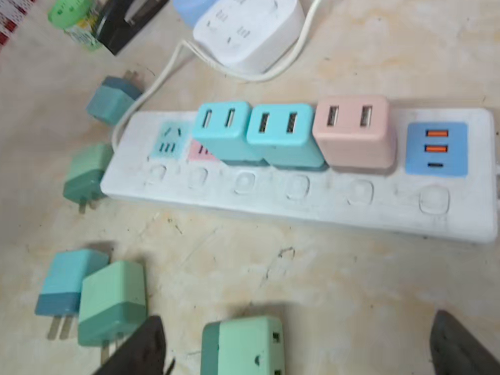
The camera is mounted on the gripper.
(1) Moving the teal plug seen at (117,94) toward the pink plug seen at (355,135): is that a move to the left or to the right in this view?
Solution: right
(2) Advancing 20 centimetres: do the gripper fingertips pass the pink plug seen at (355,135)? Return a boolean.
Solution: true
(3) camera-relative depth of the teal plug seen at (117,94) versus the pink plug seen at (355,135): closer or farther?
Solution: farther
